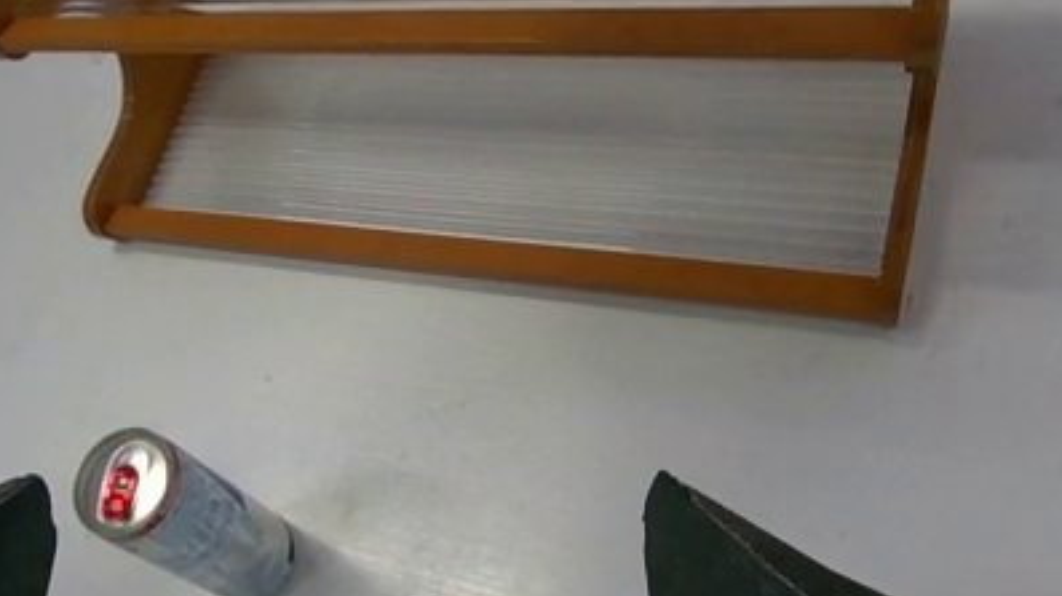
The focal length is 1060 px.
The true width of the can is 4.8 cm.
The can has a depth from the camera of 45.8 cm.
